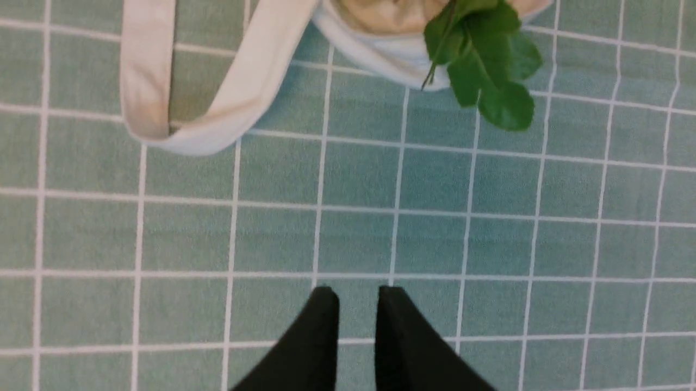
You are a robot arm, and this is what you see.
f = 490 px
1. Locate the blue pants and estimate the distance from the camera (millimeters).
no blue pants visible
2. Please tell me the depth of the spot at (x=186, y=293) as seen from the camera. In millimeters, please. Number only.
265
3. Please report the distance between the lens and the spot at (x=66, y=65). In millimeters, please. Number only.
243
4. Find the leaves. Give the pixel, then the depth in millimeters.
(x=484, y=65), 228 millimetres
